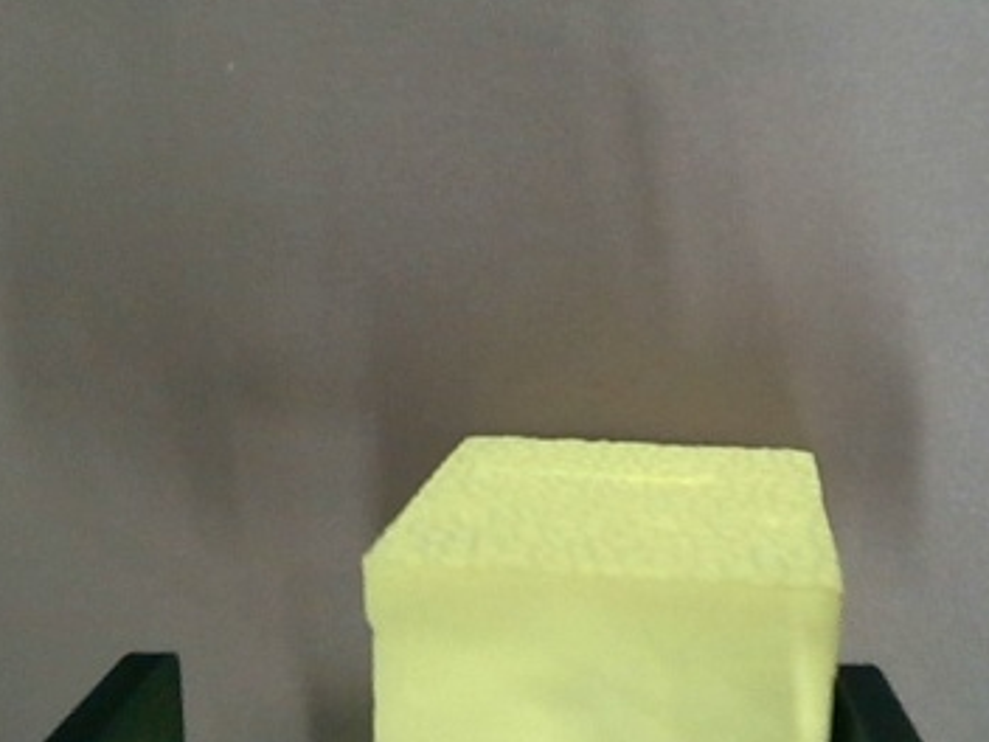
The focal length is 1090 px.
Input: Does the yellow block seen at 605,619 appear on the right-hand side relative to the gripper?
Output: Yes.
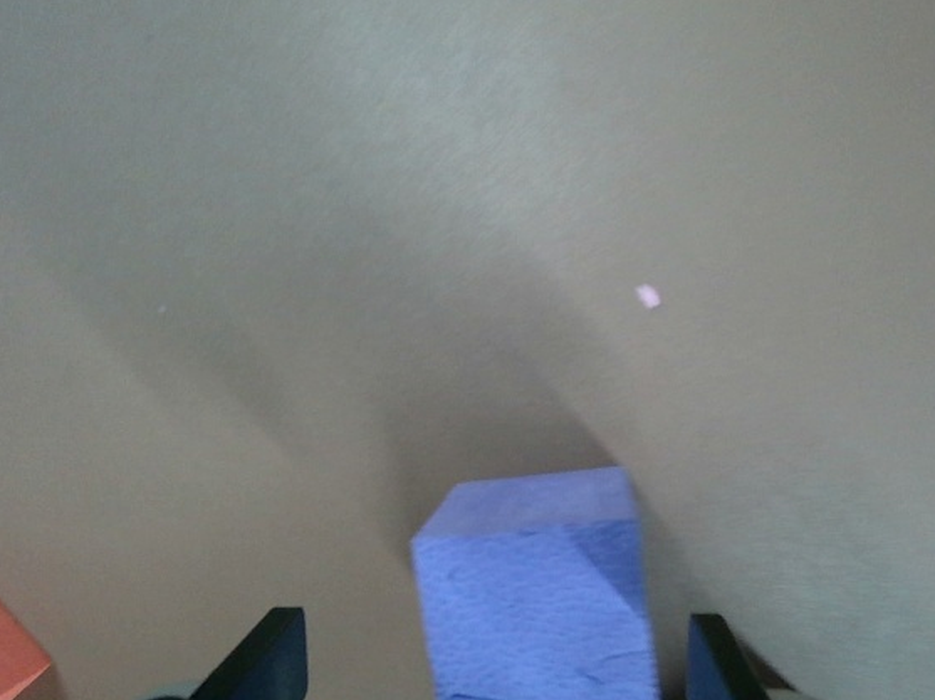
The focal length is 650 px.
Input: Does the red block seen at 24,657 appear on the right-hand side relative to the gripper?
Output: No.
